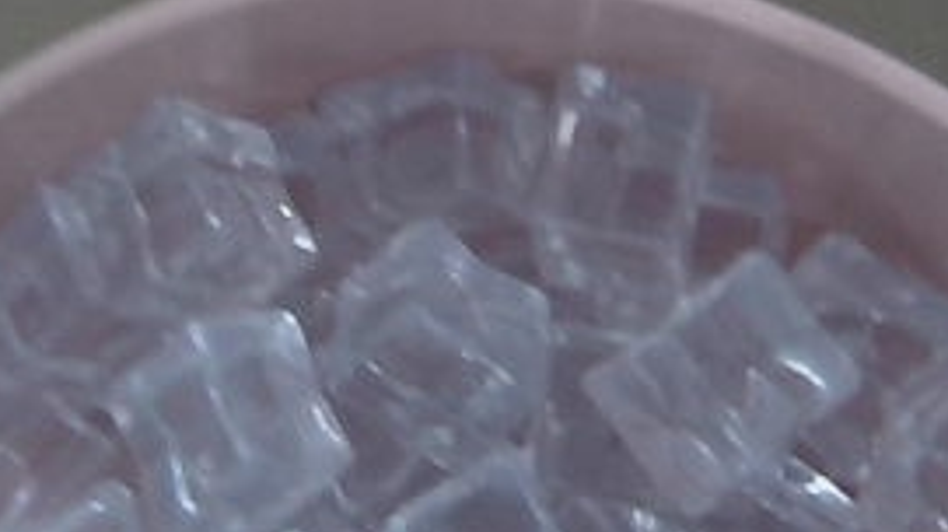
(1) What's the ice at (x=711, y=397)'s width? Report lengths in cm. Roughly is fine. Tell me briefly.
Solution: Best guess: 3 cm.
